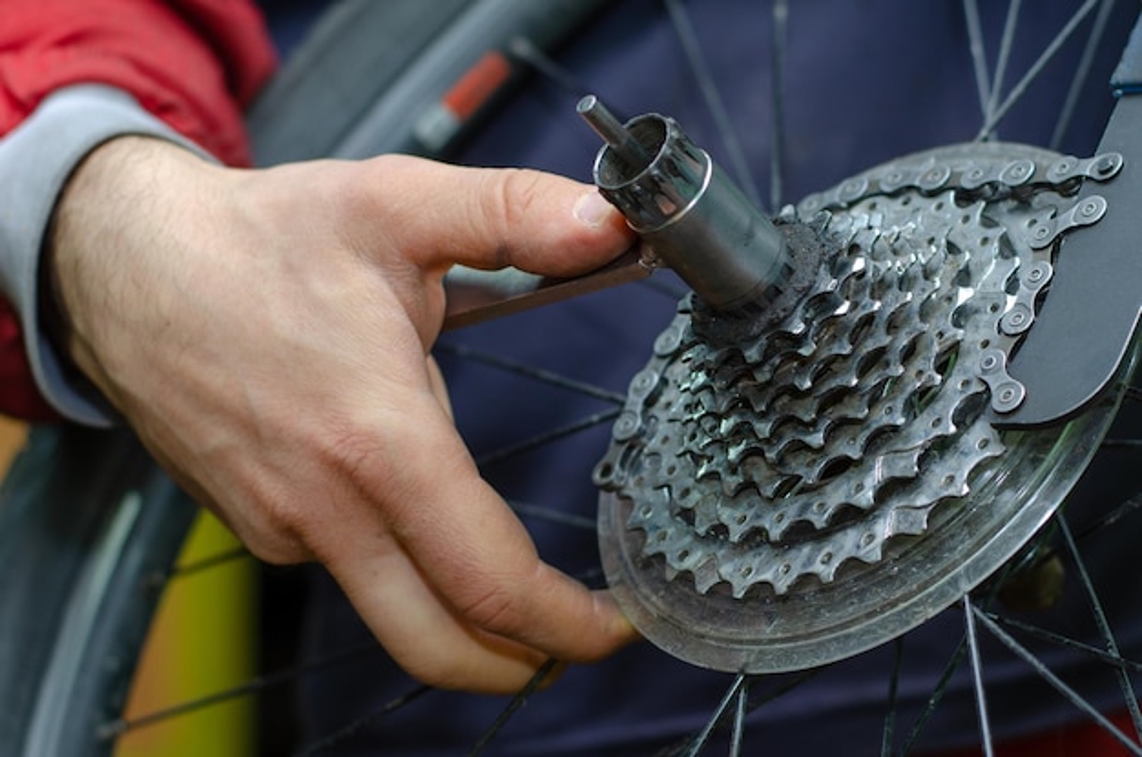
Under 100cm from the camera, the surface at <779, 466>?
Yes.
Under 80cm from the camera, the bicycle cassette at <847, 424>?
Yes.
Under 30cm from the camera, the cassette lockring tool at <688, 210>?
No.
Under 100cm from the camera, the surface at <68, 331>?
Yes.
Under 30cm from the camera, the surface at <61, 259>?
No.
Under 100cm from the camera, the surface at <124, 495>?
Yes.
